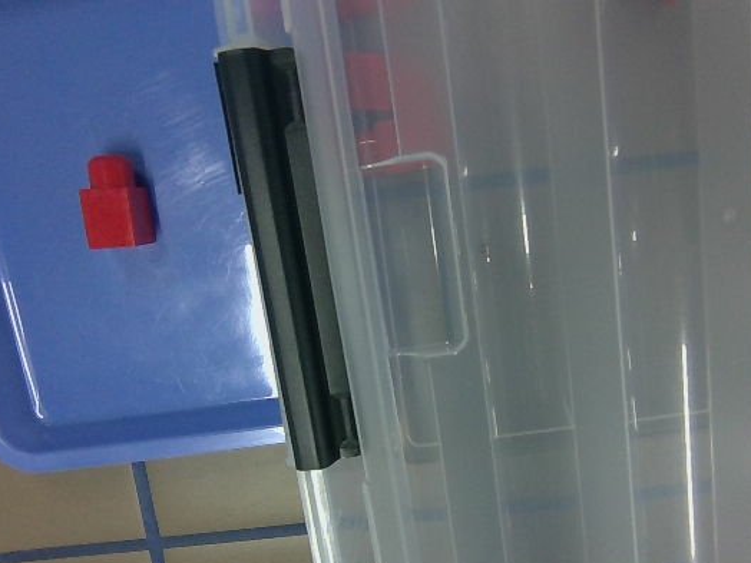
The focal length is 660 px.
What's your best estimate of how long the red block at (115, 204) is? I'd say 57 mm.
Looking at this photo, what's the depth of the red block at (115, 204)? About 409 mm.
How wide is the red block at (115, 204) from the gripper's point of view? Approximately 39 mm.
